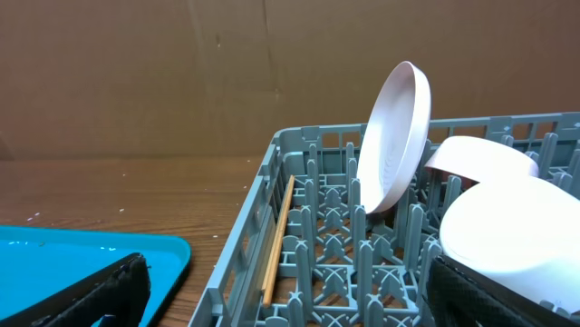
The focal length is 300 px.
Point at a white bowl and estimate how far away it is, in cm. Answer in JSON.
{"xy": [397, 127], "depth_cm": 38.0}
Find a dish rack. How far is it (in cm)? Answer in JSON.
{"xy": [367, 275], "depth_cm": 24.6}
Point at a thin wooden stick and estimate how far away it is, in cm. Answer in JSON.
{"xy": [276, 246], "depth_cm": 34.0}
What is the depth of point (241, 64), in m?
0.582
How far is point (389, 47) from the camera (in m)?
0.526
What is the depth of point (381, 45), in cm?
52.7
